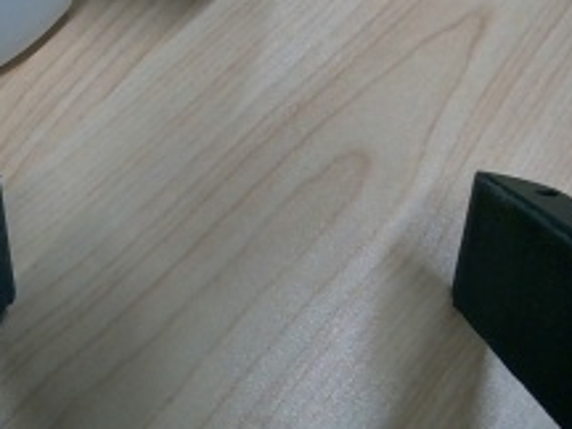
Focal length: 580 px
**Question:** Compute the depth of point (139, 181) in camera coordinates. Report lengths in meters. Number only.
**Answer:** 0.11

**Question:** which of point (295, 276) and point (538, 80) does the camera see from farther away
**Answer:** point (538, 80)

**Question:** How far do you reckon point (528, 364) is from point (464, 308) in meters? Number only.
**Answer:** 0.02

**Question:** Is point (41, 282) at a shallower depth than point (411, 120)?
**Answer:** yes

